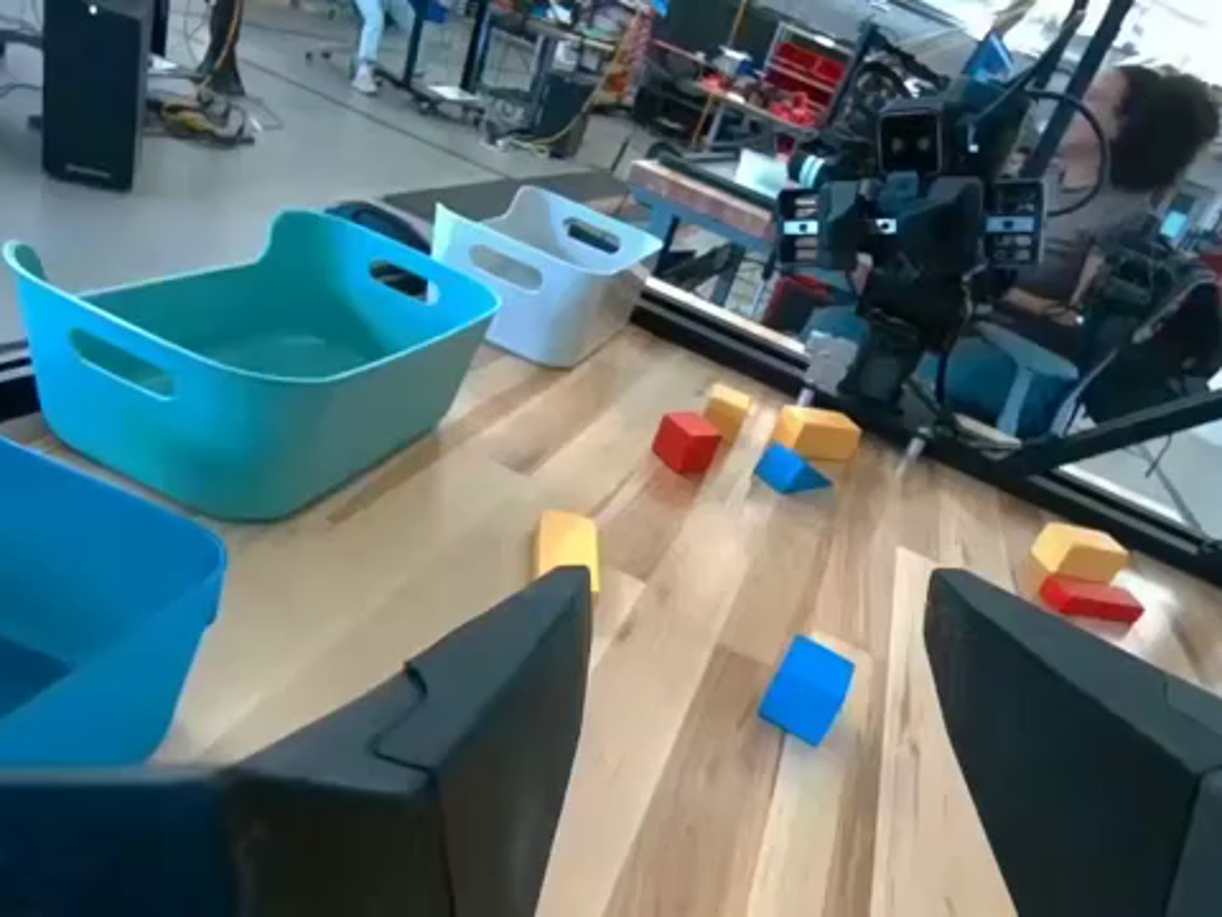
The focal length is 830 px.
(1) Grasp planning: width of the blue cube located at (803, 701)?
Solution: 3.0 cm
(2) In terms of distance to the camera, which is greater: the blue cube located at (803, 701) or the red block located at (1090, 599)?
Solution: the red block
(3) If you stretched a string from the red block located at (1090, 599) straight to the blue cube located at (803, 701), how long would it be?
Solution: 31.7 cm
